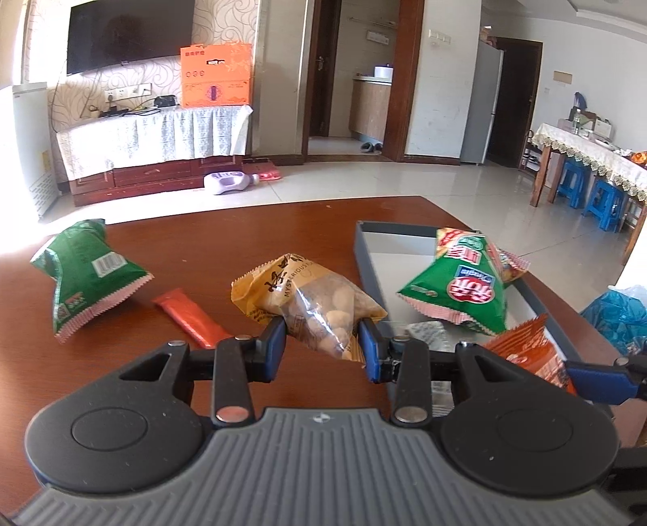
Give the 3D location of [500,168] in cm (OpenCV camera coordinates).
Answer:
(238.5, -112.4, 341.9)

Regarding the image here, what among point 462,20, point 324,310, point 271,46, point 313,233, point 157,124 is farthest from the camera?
point 462,20

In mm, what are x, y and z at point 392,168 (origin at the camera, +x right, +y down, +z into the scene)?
(608, -724, 2514)

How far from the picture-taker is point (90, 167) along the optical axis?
4.508ft

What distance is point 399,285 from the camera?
12.62 inches

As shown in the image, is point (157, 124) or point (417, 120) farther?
point (417, 120)

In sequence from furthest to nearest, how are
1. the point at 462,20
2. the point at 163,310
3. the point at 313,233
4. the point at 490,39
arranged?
the point at 490,39, the point at 462,20, the point at 313,233, the point at 163,310

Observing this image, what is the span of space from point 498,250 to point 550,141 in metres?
2.531

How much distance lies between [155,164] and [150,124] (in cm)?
26.5

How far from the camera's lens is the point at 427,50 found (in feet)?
7.228

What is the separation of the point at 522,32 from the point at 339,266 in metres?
5.173

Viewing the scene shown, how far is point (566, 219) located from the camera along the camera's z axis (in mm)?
2100

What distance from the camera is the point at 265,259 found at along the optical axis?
1.152 feet

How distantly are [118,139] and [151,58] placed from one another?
2.227 ft

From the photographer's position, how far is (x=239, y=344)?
103 mm

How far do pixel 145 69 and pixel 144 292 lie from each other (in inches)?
81.71

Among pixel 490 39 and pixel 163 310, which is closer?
pixel 163 310

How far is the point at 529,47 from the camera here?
2.850 metres

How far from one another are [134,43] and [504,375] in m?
2.292

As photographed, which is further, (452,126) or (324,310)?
(452,126)

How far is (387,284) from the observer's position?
321 mm

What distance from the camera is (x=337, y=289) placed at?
147 mm

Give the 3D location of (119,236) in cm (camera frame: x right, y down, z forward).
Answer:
(-29.4, -2.2, 36.4)
